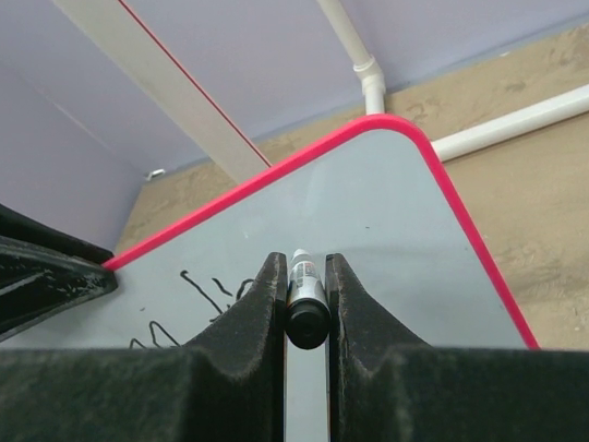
Query: State how much farther from the camera pixel (479,154) is than pixel (253,271).
A: 48.9cm
B: 26.2cm
Result: B
Query: Distance of pixel (224,189) from the lens?
A: 38.2cm
B: 76.9cm
Result: B
Query: Is pixel (48,207) out past 50cm from the camera?
A: No
B: Yes
Result: B
